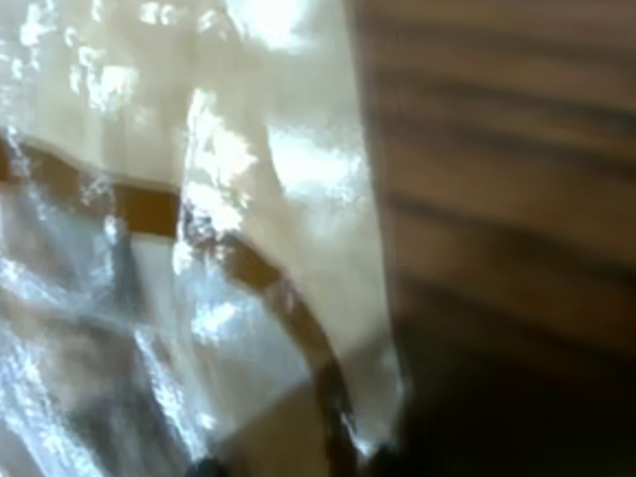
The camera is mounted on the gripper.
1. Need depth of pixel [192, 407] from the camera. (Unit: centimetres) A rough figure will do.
10 cm
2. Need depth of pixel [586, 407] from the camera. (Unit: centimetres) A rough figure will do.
7 cm
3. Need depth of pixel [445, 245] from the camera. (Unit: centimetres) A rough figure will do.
7 cm
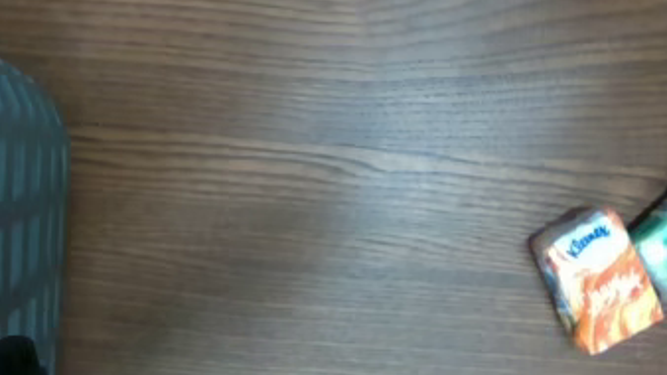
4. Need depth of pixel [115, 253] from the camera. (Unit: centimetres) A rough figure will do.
39 cm
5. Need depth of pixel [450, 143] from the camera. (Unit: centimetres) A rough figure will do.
40 cm
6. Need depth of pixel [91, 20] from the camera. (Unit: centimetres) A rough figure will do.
38 cm
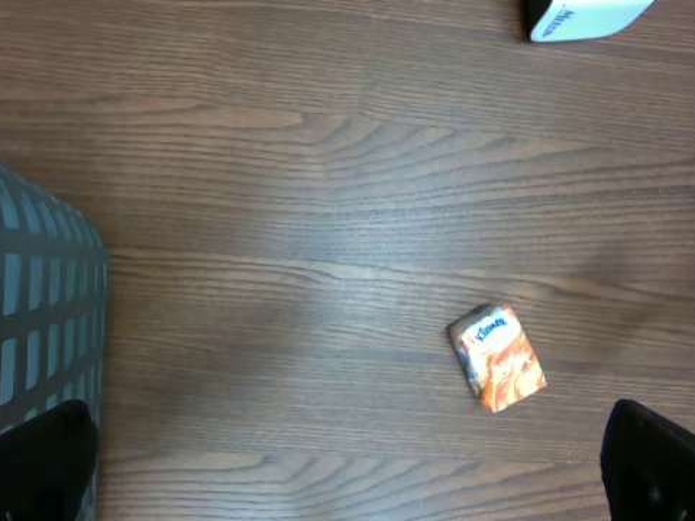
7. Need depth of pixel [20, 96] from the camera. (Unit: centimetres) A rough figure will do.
36 cm
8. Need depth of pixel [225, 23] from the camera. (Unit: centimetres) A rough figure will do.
39 cm
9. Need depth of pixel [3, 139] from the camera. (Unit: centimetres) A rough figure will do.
36 cm
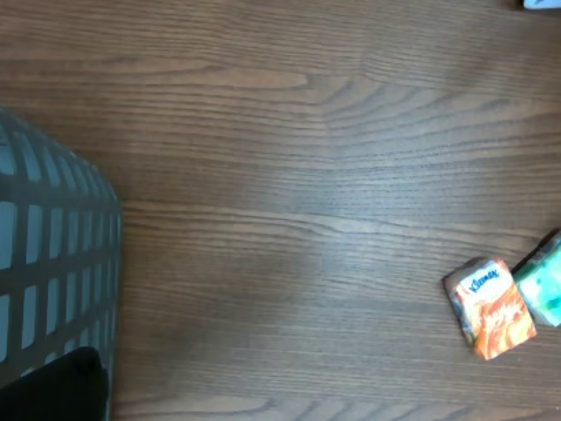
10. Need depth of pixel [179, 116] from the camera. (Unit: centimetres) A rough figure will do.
40 cm
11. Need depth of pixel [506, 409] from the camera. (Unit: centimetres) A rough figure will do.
39 cm
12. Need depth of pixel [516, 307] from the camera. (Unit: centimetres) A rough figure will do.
36 cm
